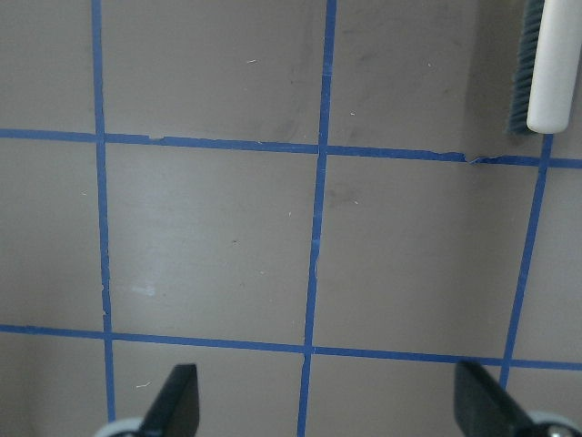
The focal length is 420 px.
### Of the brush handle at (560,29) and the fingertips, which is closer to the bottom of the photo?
the fingertips

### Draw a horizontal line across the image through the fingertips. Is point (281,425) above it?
no

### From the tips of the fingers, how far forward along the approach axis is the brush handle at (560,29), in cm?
23.3

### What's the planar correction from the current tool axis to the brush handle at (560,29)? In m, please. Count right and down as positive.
[0.222, -0.202]

